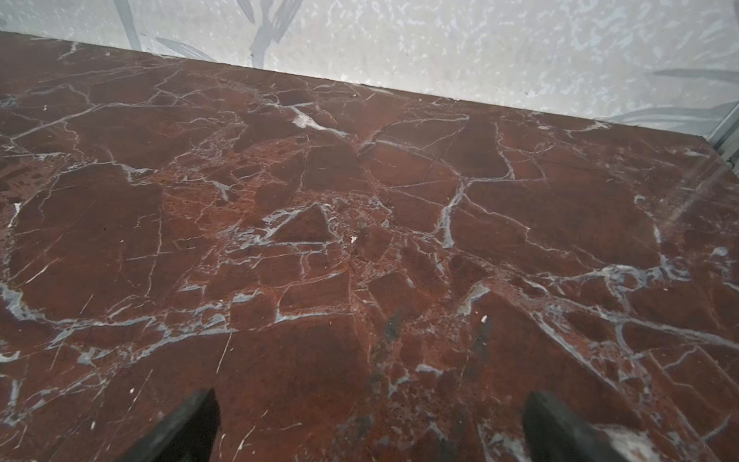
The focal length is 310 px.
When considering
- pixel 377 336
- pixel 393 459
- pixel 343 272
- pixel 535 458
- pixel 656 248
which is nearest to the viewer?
pixel 535 458

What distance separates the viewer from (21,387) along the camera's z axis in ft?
0.533

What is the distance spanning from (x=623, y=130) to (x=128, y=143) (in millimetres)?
524

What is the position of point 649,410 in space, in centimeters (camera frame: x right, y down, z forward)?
(15.0, 9.0, 17.0)

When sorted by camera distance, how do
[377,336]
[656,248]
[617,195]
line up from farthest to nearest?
1. [617,195]
2. [656,248]
3. [377,336]

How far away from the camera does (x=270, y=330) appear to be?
0.188 m

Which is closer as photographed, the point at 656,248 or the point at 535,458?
the point at 535,458

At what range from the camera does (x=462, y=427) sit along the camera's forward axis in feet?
0.528

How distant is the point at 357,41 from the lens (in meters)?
0.406

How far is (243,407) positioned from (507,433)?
13.4 cm

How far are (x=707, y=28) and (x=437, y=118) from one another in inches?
11.09

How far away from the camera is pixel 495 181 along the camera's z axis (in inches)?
11.29

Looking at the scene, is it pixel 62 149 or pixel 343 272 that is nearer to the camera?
pixel 343 272

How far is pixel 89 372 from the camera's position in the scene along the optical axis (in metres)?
0.168

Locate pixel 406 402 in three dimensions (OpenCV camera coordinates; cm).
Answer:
(1.9, 8.5, 16.7)

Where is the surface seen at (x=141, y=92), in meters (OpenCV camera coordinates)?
(-0.269, -0.153, 0.364)

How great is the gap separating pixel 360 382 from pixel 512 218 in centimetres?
17.2

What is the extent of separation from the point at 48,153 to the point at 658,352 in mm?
498

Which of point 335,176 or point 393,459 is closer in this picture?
point 393,459

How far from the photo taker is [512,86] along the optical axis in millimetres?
400

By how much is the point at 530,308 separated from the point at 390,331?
0.094m

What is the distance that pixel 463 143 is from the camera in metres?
0.324

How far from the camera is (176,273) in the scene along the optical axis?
0.210 meters
